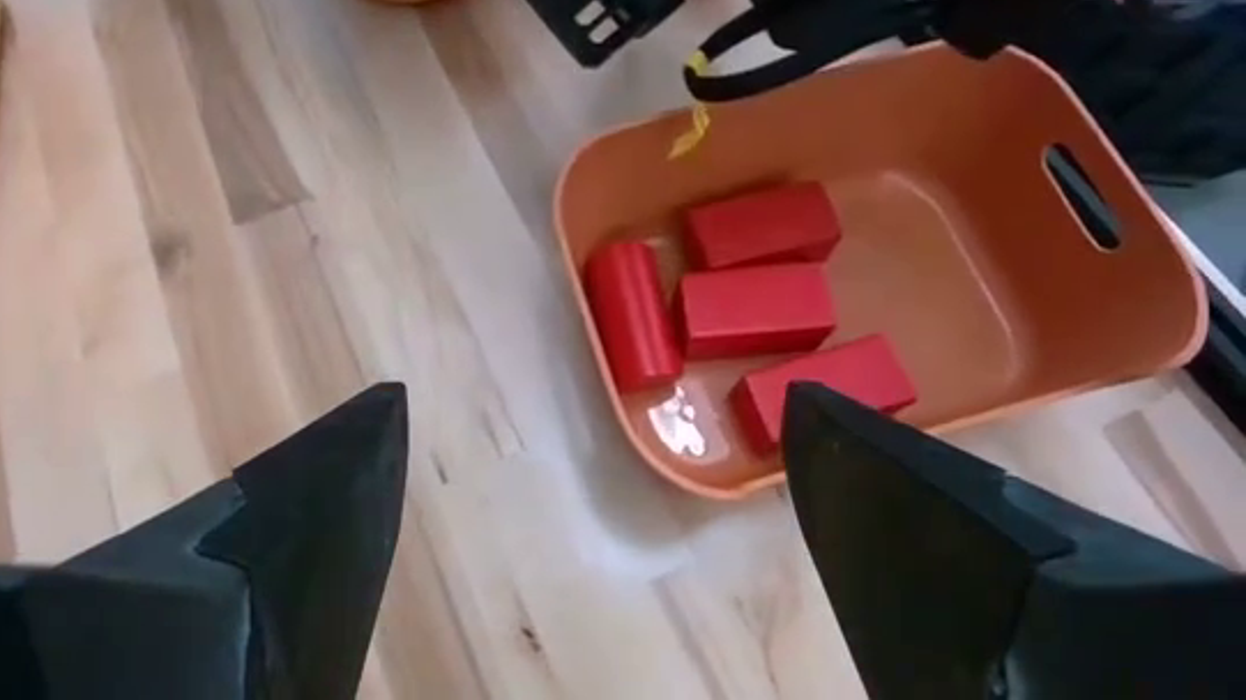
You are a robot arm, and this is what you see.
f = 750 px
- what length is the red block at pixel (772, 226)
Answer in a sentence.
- The physical length of the red block at pixel (772, 226) comes to roughly 65 mm.
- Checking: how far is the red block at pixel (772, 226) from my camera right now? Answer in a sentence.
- Judging by eye, the red block at pixel (772, 226) is 323 mm from the camera.
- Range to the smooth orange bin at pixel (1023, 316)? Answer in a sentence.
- In camera coordinates, the smooth orange bin at pixel (1023, 316) has a depth of 319 mm.
